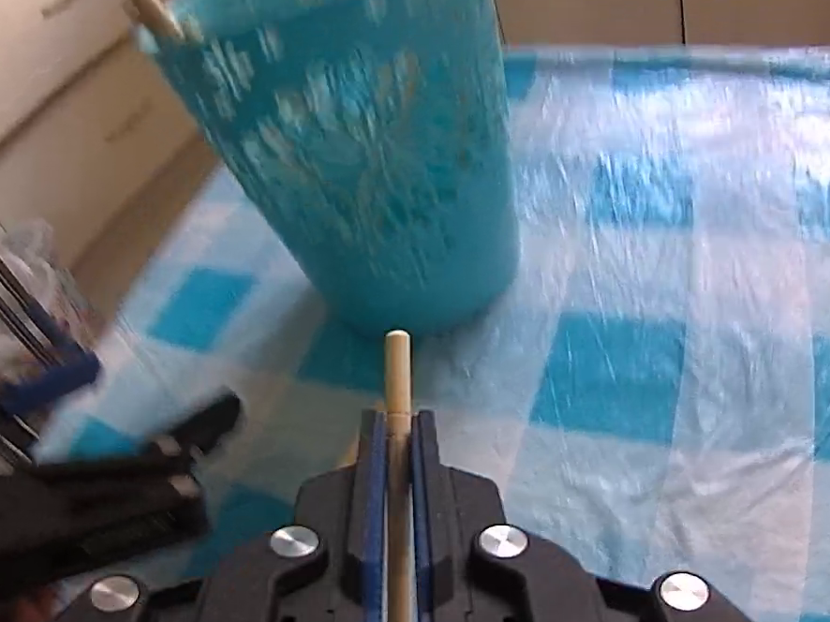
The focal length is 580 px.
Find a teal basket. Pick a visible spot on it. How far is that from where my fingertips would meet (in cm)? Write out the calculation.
Where the fingertips would meet: at (403, 449), depth ~ 12.9 cm
Teal basket: at (339, 66), depth ~ 15.4 cm
Ahead = object depth - fingertip depth = 15.4 - 12.9 = 2.5 cm
Right of the fingertips ~ -1.8 cm
Down from the fingertips ~ -10.0 cm
Total distance = sqrt(ahead**2 + right**2 + down**2) = sqrt(2.5**2 + (-1.8)**2 + (-10.0)**2) = 10.5 cm
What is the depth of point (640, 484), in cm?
17.6
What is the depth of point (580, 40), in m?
1.004
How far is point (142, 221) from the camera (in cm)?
128.5
